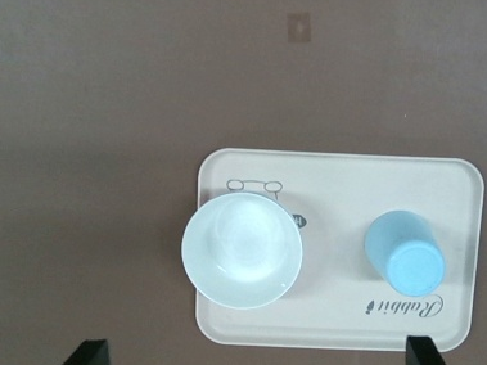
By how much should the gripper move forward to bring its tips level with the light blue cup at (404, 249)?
29.8 cm

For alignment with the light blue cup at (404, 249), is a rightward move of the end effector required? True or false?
True

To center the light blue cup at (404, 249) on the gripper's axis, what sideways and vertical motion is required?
11.5 cm right; 5.0 cm down

